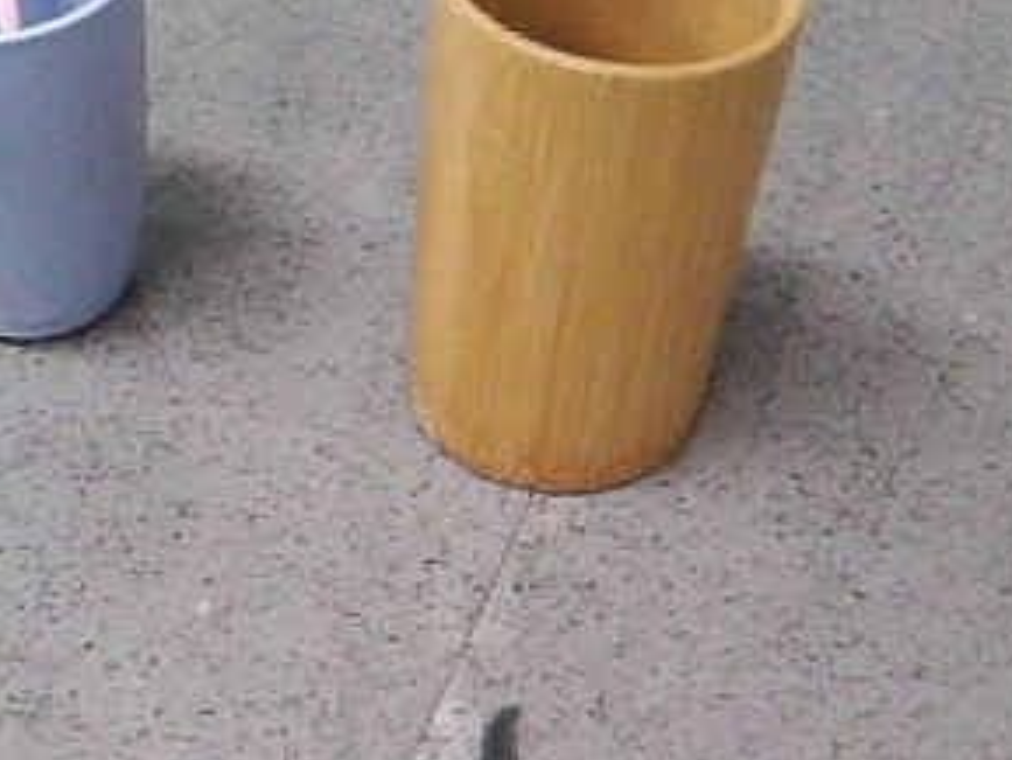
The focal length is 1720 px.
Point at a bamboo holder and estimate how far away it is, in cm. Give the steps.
Location: (621, 12)
Edge pixels: (427, 169), (755, 187)
Span in the image = √((755 − 427)² + (187 − 169)²) = 328 px
Real span ≈ 7.3 cm
Depth = focal length × real span / span in the image = 1720 × 7.3 / 328 = 38.3 cm
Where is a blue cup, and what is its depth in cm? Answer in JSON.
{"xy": [5, 141], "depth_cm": 40.4}
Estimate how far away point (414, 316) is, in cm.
43.4
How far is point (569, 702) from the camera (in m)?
0.398
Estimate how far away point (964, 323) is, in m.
0.492
